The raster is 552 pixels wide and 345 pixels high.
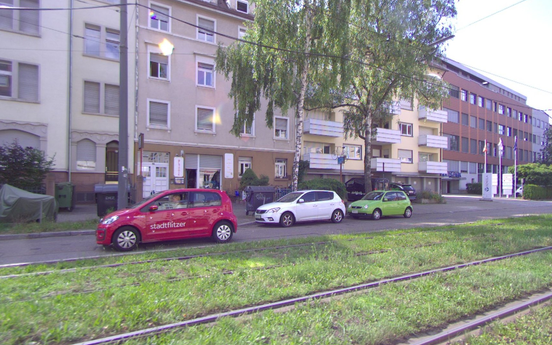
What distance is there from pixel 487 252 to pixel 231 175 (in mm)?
19212

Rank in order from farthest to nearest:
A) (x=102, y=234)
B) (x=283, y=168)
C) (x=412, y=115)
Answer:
(x=412, y=115), (x=283, y=168), (x=102, y=234)

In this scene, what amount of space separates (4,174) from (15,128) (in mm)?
4940

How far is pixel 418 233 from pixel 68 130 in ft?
64.4

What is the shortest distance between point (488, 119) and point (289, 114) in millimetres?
57739

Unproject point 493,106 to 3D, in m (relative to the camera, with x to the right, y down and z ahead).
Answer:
(45.81, -13.34, 66.69)

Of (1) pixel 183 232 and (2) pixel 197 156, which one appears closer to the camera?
(1) pixel 183 232

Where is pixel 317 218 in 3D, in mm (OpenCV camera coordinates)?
(1919, 2092, 14713)

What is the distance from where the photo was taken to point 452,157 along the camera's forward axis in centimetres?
5579

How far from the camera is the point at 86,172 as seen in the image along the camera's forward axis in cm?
1948

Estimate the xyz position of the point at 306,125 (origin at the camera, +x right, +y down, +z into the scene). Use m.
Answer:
(2.63, -3.87, 26.93)

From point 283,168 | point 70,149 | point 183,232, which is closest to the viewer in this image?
point 183,232

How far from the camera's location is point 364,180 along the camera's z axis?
18870 millimetres

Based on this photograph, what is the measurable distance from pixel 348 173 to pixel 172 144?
1676 centimetres

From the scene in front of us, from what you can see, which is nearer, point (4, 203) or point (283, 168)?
point (4, 203)

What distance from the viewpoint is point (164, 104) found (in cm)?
2202

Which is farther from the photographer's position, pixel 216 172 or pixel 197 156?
pixel 216 172

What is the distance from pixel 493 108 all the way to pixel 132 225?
78.6 metres

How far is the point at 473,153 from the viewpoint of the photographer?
60.4m

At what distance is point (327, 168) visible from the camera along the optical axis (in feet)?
95.0

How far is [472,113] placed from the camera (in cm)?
6039

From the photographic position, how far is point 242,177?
838 inches

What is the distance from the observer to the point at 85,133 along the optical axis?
63.6ft
